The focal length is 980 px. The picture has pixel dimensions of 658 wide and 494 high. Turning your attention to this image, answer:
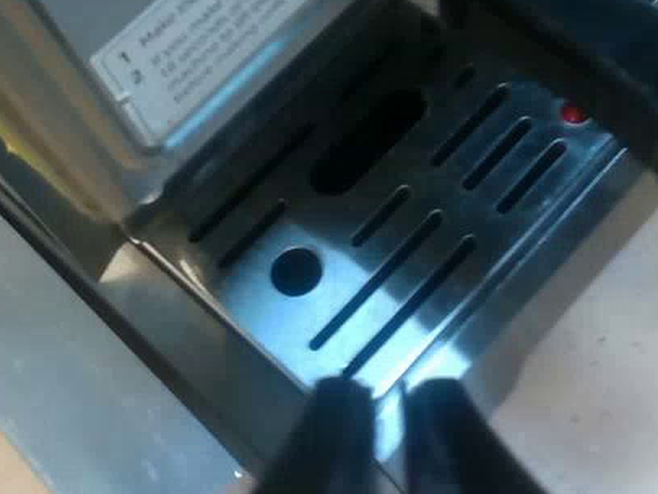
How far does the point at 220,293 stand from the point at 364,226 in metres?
0.056

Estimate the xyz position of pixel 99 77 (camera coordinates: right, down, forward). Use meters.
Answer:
(-0.033, -0.025, 0.145)

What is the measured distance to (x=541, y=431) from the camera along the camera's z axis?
0.365 m

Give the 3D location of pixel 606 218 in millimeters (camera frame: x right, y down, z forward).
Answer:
(97, -10, 341)

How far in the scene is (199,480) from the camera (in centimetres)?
32.8

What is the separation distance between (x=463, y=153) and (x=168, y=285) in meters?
0.117

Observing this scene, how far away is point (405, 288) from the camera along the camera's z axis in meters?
0.336

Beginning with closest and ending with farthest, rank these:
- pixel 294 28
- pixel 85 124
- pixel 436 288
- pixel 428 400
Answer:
pixel 428 400 → pixel 85 124 → pixel 294 28 → pixel 436 288

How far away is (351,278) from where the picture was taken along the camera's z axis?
341mm

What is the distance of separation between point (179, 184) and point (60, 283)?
0.057m

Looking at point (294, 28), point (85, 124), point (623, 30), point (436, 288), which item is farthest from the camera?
point (436, 288)

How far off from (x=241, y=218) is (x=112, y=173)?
0.652ft

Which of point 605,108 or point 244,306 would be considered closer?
point 605,108

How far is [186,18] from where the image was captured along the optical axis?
14.9 centimetres

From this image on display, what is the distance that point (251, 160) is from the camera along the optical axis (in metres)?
0.369

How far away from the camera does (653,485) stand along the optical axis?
35.0 cm

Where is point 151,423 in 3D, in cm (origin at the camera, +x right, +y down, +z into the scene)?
(-6.0, 6.0, 33.9)

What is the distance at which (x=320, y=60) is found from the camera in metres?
0.382

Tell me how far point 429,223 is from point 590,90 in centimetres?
14.4

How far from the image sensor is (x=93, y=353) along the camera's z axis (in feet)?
1.164

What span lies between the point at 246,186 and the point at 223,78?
0.658 ft

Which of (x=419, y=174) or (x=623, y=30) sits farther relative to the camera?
(x=419, y=174)

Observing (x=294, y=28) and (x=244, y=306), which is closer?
(x=294, y=28)
